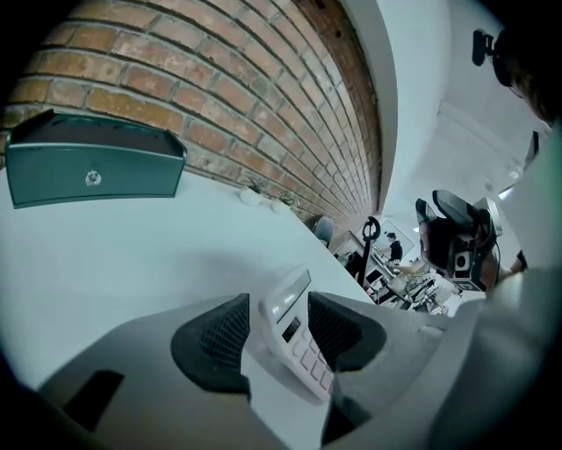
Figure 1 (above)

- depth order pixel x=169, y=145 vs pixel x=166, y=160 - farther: pixel x=169, y=145
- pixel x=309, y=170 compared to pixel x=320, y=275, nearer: pixel x=320, y=275
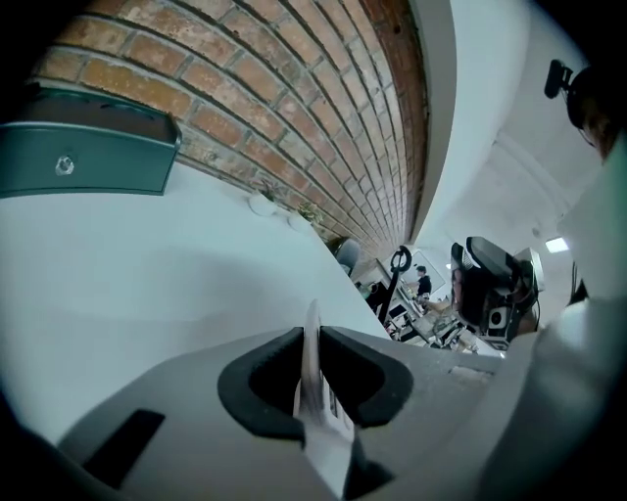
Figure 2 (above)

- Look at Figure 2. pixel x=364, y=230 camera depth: 40 in
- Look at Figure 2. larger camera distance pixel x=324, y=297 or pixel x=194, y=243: pixel x=324, y=297
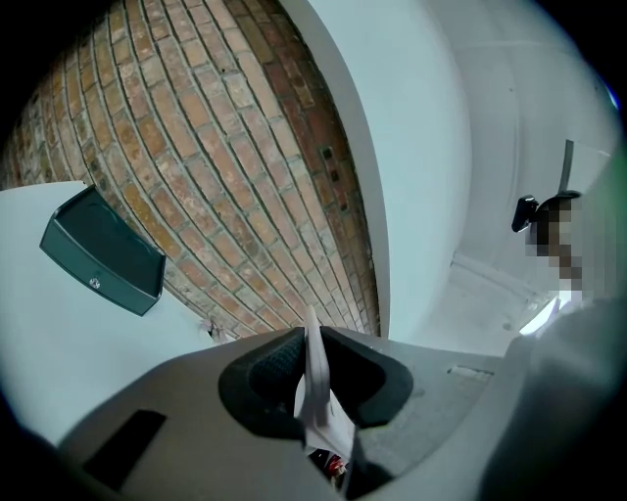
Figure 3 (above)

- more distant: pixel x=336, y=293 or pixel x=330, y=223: pixel x=336, y=293
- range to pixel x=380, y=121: 12 in
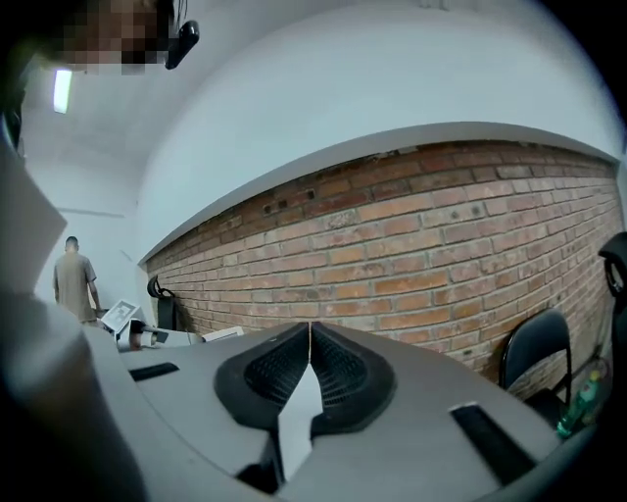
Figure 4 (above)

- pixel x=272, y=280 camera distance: 23 in
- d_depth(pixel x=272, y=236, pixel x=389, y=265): 6 in
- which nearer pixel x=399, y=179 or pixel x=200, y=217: pixel x=399, y=179
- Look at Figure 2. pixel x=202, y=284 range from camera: 5 in
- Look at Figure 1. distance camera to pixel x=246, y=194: 13 in
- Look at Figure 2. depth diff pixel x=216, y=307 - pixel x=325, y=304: -6 in
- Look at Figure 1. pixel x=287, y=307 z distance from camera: 5 in
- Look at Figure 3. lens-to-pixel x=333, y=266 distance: 25 in
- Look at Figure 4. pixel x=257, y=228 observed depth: 24 in
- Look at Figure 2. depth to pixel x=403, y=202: 40 in
